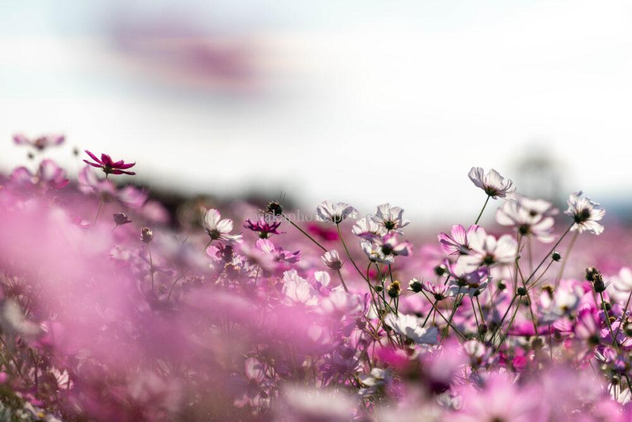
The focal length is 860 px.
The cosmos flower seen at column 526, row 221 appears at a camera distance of 100 centimetres.
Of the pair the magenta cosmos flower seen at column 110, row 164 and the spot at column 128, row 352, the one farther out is the magenta cosmos flower seen at column 110, row 164.
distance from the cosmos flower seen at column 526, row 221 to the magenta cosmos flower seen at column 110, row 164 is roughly 55 centimetres
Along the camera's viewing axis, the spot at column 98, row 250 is 98 centimetres out.
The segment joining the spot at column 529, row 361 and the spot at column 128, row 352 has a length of 49 centimetres.
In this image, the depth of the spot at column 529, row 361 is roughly 108 centimetres.
